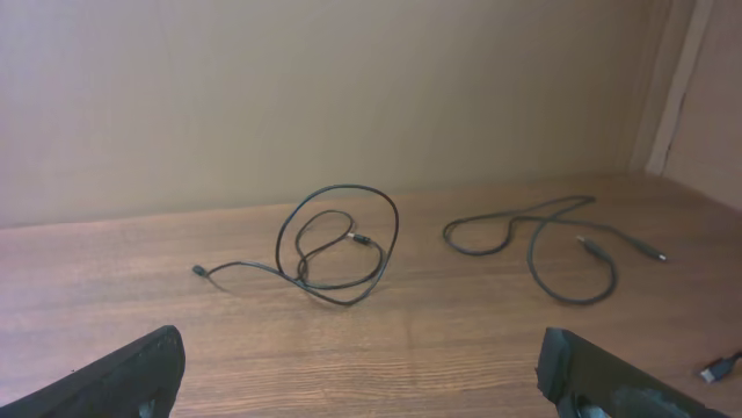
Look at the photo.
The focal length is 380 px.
In order to align with the plug @ (719, 369), should the arm translate left or right? Answer in JSON.
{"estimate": "right"}
How far does the TCP still need to travel forward to reach the level of the plug @ (719, 369)? Use cm. Answer in JSON.
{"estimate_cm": 14.0}
how about the plug @ (719, 369), up or down from the gripper axis in the gripper cam? Answer in JSON.
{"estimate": "down"}
